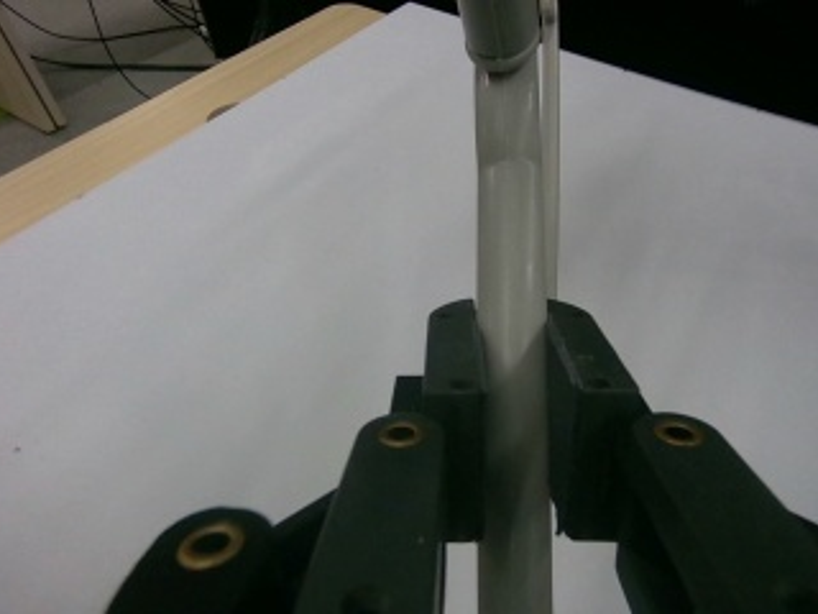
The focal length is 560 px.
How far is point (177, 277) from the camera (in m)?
0.336
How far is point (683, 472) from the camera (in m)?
0.064
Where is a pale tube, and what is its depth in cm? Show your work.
Location: (509, 292)
Edges: (484, 334), (543, 333)
Apparent size = sqrt((543 - 484)**2 + (334 - 333)**2) = 59 px
Real size ~ 1.1 cm
Depth = focal length * real size / apparent size = 560 * 1.1 / 59 = 10.4 cm
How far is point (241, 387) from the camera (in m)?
0.291
